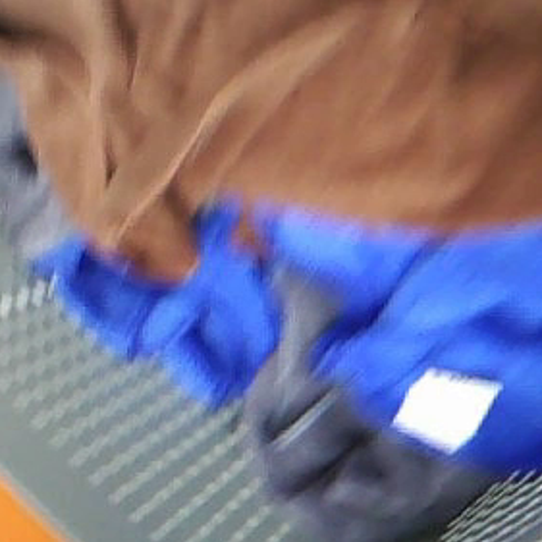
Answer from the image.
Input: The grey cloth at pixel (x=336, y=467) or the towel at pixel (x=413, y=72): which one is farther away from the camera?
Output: grey cloth
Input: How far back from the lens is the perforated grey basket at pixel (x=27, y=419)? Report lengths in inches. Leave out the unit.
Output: 14.1
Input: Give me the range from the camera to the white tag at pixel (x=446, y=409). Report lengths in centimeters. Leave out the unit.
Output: 34.8
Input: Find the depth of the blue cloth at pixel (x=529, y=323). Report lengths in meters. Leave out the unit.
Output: 0.325
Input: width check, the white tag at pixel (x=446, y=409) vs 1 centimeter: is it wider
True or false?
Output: true
